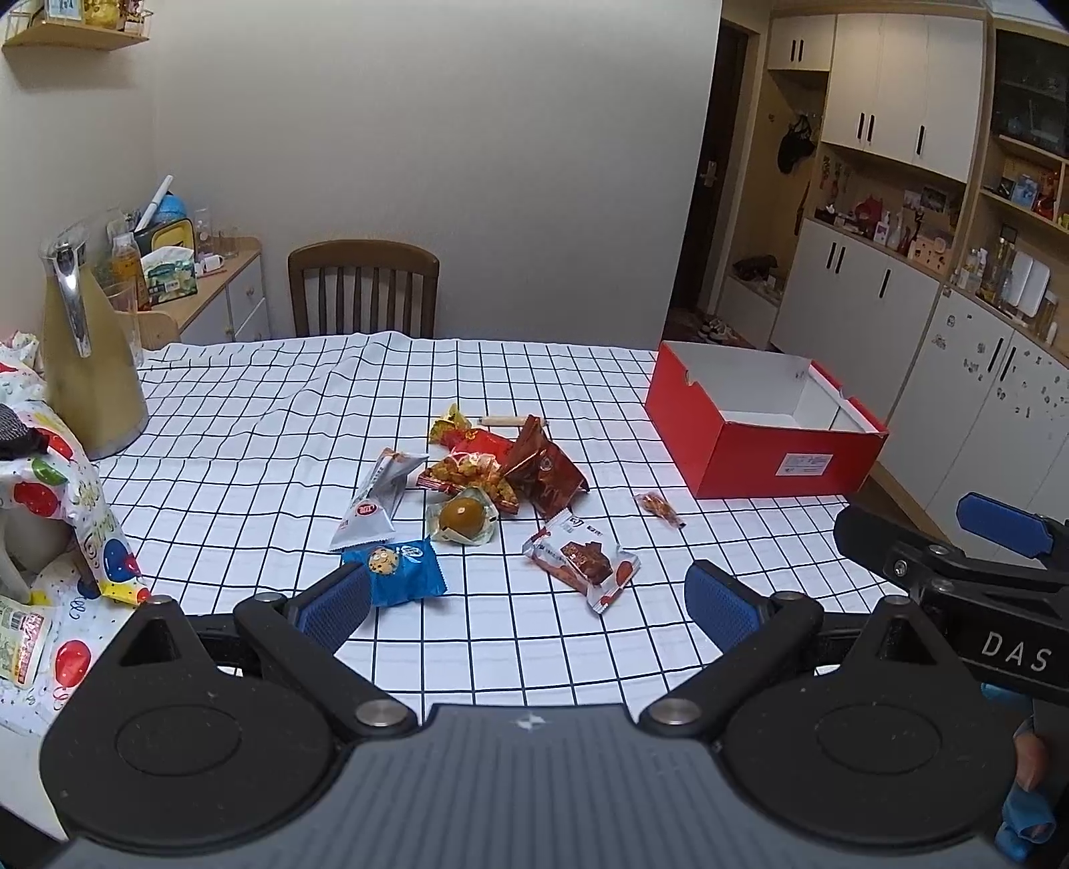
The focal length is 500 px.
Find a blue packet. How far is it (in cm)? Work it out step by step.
Pixel: (406, 571)
Opposite edges: (388, 543), (400, 603)
Span in pixels = √((400 − 388)² + (603 − 543)²) = 61 px
True span ≈ 5.1 cm
Distance from the camera = focal length × true span / span in pixels = 500 × 5.1 / 61 = 41.8 cm
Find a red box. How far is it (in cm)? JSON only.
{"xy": [803, 442], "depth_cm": 52.8}
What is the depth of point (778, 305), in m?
2.630
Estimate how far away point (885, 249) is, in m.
1.911
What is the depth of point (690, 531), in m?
0.522
